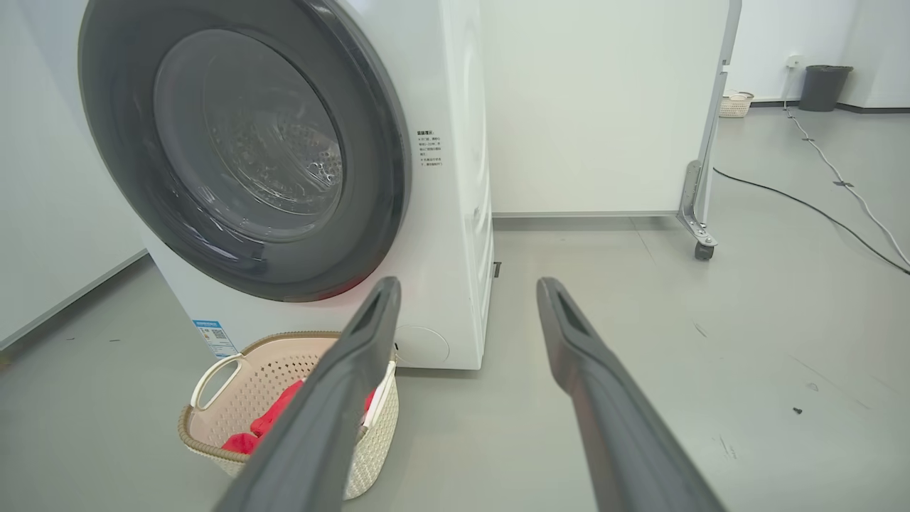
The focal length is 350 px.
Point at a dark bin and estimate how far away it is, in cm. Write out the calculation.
Position in the image: (825, 86)
Endpoints: (819, 111), (829, 65)
Size in the image = sqrt((829 - 819)**2 + (111 - 65)**2) = 47 px
Physical size ~ 27.5 cm
Distance = focal length * physical size / size in the image = 350 * 27.5 / 47 = 204.8 cm
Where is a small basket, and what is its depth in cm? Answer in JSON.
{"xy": [735, 105], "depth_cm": 228.8}
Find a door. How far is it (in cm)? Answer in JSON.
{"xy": [244, 148], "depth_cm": 51.7}
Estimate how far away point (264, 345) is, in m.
0.61
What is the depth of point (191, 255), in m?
0.55
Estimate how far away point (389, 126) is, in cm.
39.4
